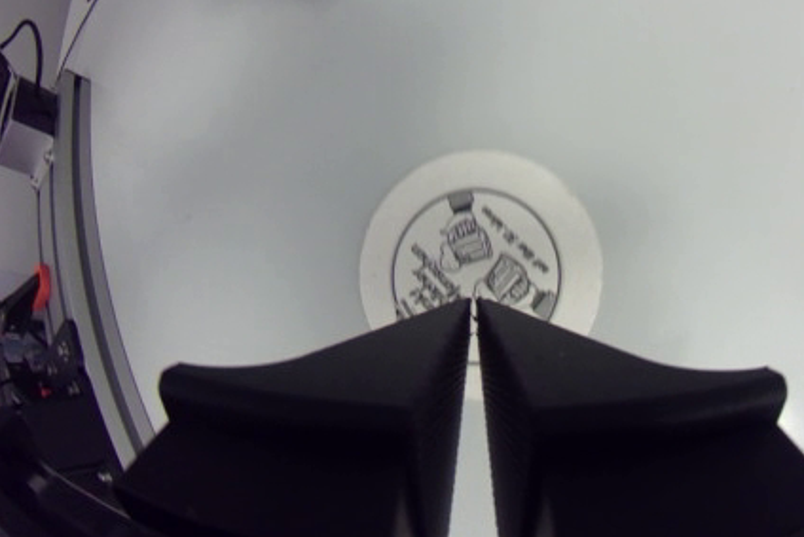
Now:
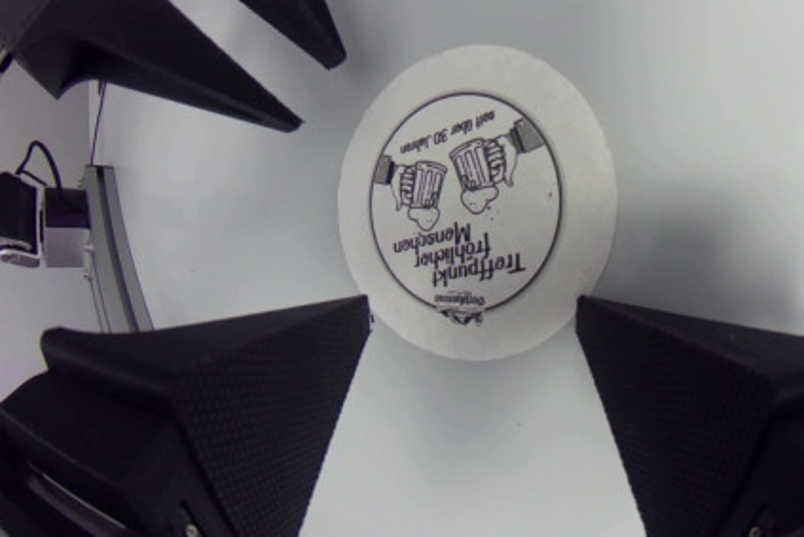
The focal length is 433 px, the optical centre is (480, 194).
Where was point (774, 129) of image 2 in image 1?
[768, 219]
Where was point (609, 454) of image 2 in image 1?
hidden
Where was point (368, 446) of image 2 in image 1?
hidden
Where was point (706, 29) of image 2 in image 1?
[739, 144]
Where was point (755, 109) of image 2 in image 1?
[759, 203]
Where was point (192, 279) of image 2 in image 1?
[180, 226]
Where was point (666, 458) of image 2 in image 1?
on the gripper
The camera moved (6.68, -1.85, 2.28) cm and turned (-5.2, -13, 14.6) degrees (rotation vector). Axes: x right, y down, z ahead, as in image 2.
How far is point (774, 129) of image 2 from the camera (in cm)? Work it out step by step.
Match in image 1: (768, 219)
Lens distortion: too large to triangulate
Depth ≈ 9.4 cm
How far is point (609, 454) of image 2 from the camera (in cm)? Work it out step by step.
Match in image 1: hidden, so can't triangulate
Depth ≈ 11.0 cm
